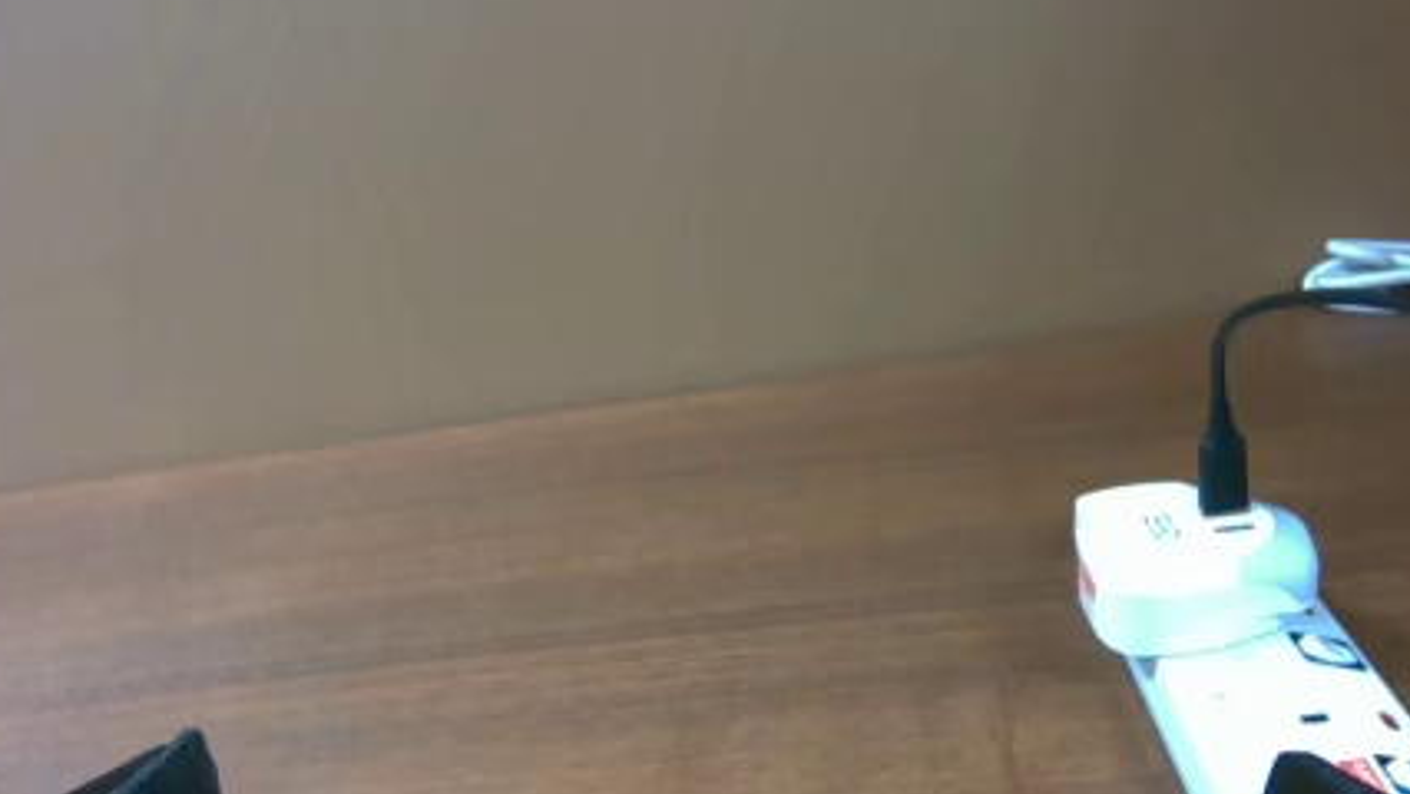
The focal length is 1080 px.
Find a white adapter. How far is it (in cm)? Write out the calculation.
Pixel: (1199, 593)
Endpoints: (1166, 745), (1357, 647)
Apparent size = sqrt((1357 - 1166)^2 + (745 - 647)^2) = 215 px
True size ≈ 6.8 cm
Depth = focal length * true size / apparent size = 1080 * 6.8 / 215 = 34.2 cm
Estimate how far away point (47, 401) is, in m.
0.642
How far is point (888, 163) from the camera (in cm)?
58.0
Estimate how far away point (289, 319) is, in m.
0.619
